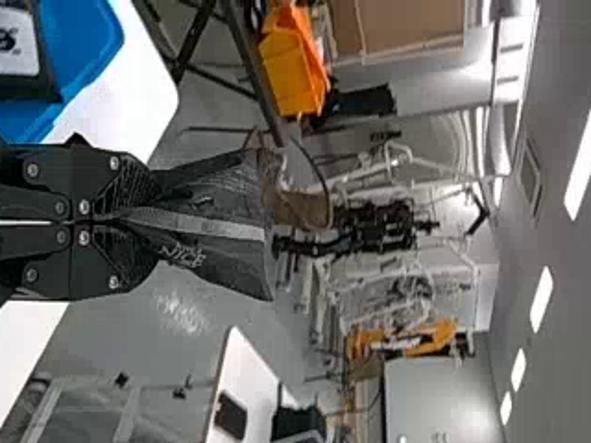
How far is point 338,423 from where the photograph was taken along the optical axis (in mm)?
4647

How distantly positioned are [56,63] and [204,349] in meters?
2.066

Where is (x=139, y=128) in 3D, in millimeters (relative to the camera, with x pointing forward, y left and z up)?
(686, 270, 162)

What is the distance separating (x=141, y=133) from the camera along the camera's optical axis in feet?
2.255

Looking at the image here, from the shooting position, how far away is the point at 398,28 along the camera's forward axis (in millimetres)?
3083

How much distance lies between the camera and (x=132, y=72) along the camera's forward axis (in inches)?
26.82

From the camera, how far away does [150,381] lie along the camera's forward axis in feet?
6.007

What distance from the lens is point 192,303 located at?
226.4 centimetres

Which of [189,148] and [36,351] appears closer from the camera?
[36,351]

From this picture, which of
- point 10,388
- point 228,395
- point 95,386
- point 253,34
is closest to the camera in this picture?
point 10,388

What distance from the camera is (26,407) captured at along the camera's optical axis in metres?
1.217

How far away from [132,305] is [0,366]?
4.733 feet

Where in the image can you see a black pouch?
[224,229]

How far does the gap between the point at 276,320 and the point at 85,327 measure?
2110mm

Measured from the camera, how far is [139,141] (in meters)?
0.681

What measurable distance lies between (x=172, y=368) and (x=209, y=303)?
0.496m

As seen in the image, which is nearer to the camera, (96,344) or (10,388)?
(10,388)

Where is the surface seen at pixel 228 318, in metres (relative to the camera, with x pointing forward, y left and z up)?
(2.634, 0.445, -0.638)
